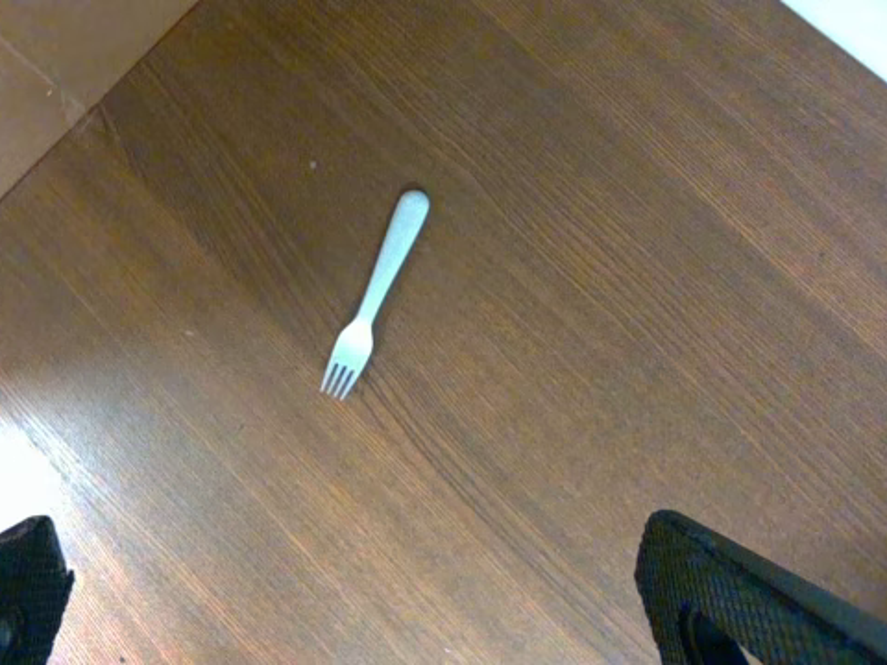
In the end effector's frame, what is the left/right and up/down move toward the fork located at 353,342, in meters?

It's 0.003m left and 0.126m down.

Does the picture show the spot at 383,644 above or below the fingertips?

The spot at 383,644 appears below the fingertips in the picture.

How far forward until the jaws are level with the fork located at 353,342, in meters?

It's 0.319m.

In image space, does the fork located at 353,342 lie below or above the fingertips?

The fork located at 353,342 appears above the fingertips in the picture.

